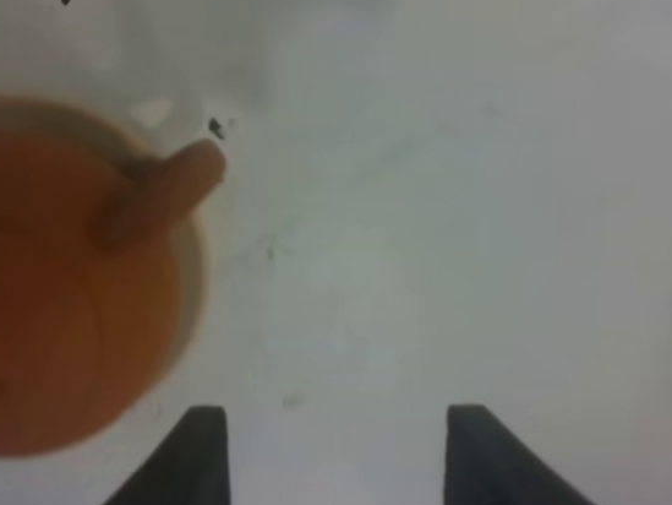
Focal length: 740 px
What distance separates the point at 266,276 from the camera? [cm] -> 27.4 cm
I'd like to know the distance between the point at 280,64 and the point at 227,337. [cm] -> 10.1 cm
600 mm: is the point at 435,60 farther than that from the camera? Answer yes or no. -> no
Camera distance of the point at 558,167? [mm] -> 287 mm
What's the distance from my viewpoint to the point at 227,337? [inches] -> 10.9 in
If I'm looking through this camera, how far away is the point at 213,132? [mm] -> 260 mm
